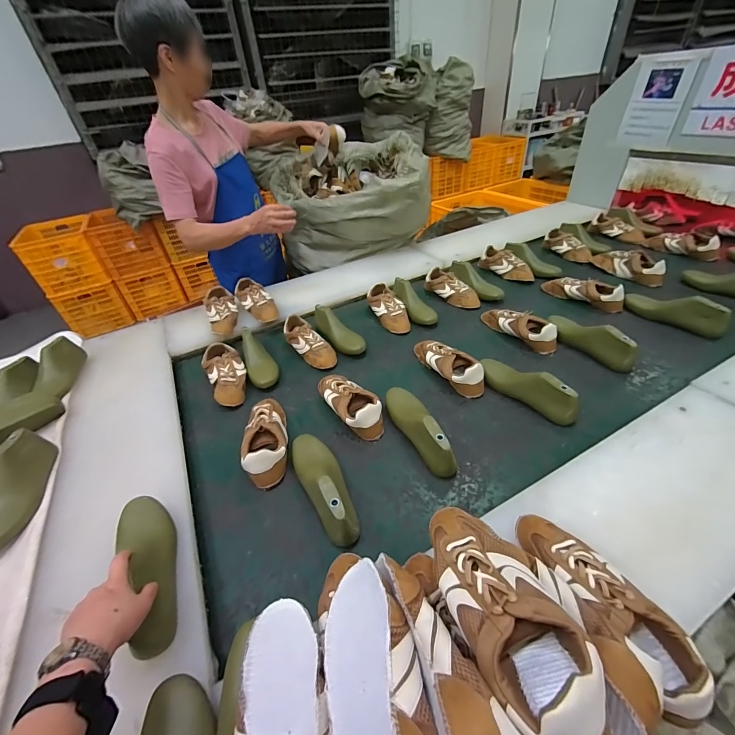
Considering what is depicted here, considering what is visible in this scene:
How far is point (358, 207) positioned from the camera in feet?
4.232

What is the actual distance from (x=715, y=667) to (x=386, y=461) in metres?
0.521

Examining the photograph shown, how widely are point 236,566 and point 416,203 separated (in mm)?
1281

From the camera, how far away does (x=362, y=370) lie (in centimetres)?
95.0

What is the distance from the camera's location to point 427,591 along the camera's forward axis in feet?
1.448

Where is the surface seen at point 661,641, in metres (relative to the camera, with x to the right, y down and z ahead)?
(0.350, 0.327, 0.412)

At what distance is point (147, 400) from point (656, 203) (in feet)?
7.258

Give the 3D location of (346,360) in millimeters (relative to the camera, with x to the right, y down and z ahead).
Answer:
(-61, -20, 1002)

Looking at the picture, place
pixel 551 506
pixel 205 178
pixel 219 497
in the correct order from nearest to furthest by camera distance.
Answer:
pixel 551 506 < pixel 219 497 < pixel 205 178

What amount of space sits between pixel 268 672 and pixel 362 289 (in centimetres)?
110.9

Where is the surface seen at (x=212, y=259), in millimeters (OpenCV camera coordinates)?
(-595, -417, 1335)

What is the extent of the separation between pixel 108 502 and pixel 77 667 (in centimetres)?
38.1

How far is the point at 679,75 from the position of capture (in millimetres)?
1302

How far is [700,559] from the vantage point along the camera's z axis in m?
0.485

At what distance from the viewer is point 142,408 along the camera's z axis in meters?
0.836

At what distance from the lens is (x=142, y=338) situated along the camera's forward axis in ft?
3.562

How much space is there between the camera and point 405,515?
0.620 meters

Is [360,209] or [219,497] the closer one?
[219,497]

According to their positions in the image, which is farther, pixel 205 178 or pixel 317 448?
pixel 205 178

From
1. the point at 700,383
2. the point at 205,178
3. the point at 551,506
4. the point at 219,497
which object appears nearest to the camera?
the point at 551,506

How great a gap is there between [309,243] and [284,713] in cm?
142.4

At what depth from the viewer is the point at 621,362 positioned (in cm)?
83.8

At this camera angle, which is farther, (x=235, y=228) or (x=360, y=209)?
(x=360, y=209)
